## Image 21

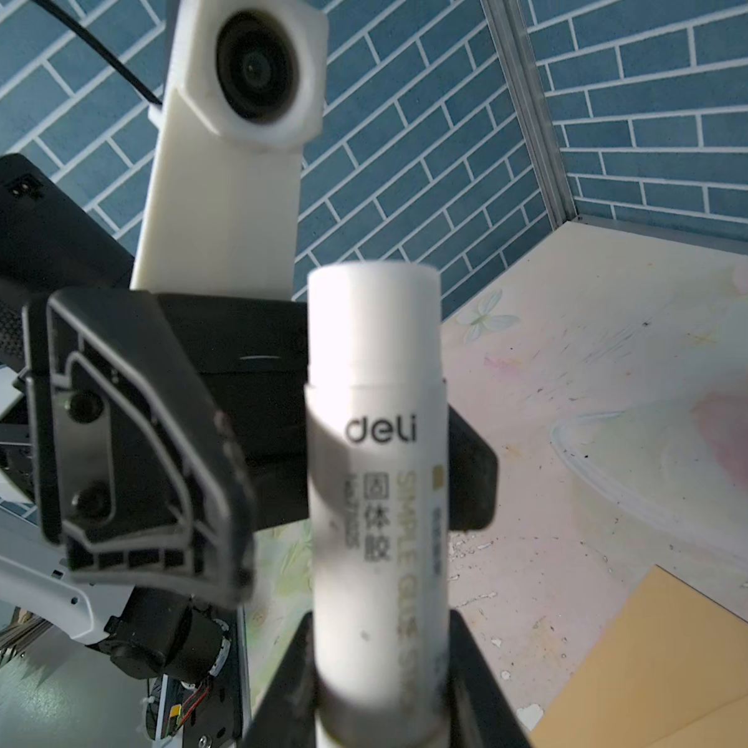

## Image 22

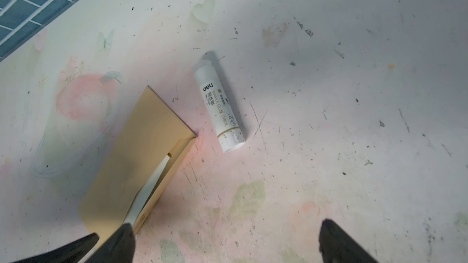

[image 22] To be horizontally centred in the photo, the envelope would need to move right.
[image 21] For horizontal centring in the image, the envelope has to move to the left.
